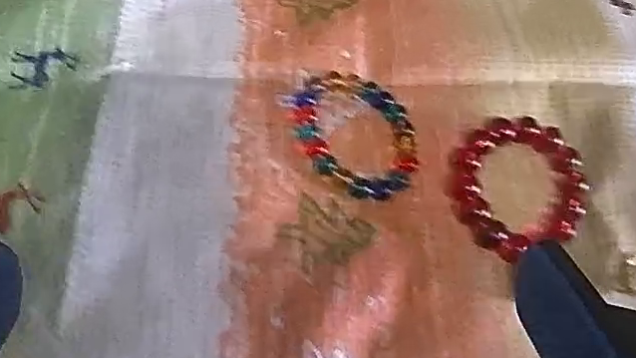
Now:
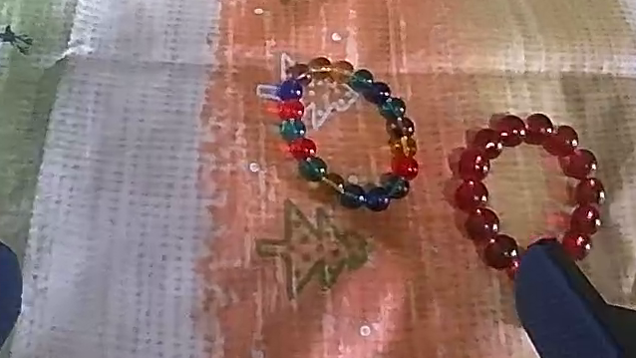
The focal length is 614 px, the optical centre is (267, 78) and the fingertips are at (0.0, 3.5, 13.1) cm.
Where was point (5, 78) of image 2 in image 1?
[54, 90]
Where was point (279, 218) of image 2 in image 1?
[296, 207]
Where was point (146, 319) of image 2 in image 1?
[178, 291]
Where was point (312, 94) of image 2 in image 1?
[325, 102]
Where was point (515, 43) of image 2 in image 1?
[507, 56]
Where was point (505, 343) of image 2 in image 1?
[498, 315]
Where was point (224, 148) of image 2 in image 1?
[248, 148]
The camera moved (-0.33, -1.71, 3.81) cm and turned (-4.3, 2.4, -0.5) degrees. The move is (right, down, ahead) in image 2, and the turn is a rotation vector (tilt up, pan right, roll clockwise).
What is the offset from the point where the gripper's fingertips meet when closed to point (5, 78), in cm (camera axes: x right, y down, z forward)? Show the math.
Same point in image 1: (54, 90)
Lens distortion: large, but it has little effect on this depth
Corrected for the turn = (54, 90) rotated by (4.3, -2.4, 0.5) degrees = (24, 42)
Disparity in y = 42 - 78 = -36 px
Pixels from centre = 42 - 78 = -36 px
Depth = (focal length * move down - pixels from centre * move ahead) / disparity = (614 * (-1.71) - (-36) * 3.81) / (-36) = (-1049.94 - (-137.16)) / (-36) = -912.78 / (-36) = 25.4 cm
Right of the camera ≈ -11.6 cm
Down from the camera ≈ 0.0 cm
From the fingertips = (right, down, depth) - fingertips = (-11.6, 0.0, 25.4) - (0.0, 3.5, 13.1) = (-11.6, -3.5, 12.3) cm
Would closing now pinch that exact spot? no
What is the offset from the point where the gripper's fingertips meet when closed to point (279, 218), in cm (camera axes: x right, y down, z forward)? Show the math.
Same point in image 1: (296, 207)
Lens distortion: small
Corrected for the turn = (296, 207) rotated by (4.3, -2.4, 0.5) degrees = (269, 160)
Disparity in y = 160 - 218 = -58 px
Pixels from centre = 160 - 78 = 82 px
Depth = (focal length * move down - pixels from centre * move ahead) / disparity = (614 * (-1.71) - 82 * 3.81) / (-58) = (-1049.94 - 312.42) / (-58) = -1362.36 / (-58) = 23.5 cm
Right of the camera = (x - centre x) * depth / focal length = (279 - 267) * 23.5 / 614 = 0.5 cm
Down from the camera = (y - centre y) * depth / focal length = (218 - 78) * 23.5 / 614 = 5.4 cm
From the fingertips = (right, down, depth) - fingertips = (0.5, 5.4, 23.5) - (0.0, 3.5, 13.1) = (0.5, 1.9, 10.4) cm
Would closing now pinch that exact spot? no
